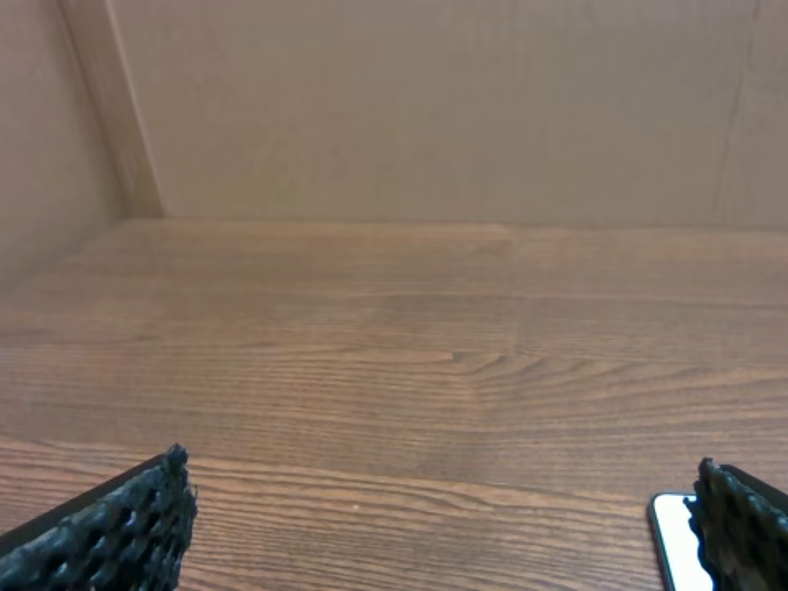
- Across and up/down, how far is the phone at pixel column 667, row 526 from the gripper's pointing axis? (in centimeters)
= 11.1 right, 14.9 down
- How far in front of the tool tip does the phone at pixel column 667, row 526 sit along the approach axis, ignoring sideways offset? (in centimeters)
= 11.9
